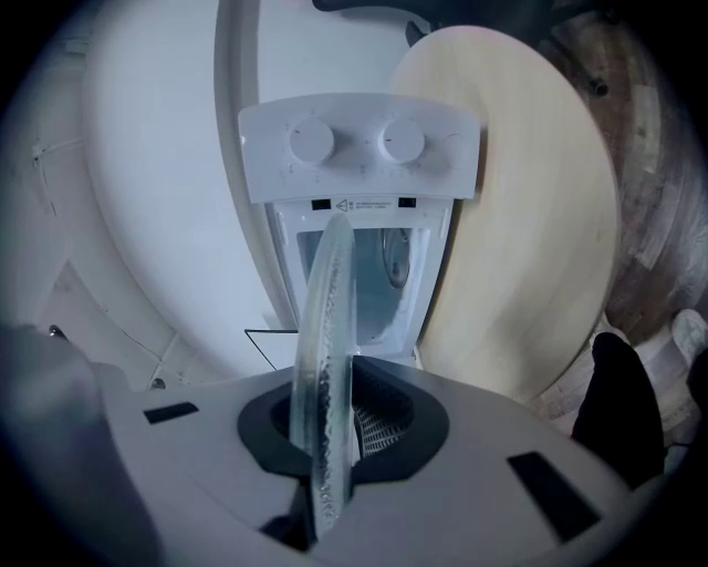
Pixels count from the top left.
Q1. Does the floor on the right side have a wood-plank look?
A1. Yes, the floor there has a wood-plank pattern.

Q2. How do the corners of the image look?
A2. Dark and rounded off.

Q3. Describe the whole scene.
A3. A white appliance with two round knobs and a see-through window sits beside a pale, rounded tabletop. A clear, textured piece stands upright in front of it, above the grey and black body of the gripper. Part of a dark chair base is visible at the top.

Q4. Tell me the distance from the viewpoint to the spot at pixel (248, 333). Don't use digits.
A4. One hundred thirteen centimetres

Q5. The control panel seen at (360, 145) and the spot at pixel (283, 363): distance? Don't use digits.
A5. One hundred seventy-eight centimetres

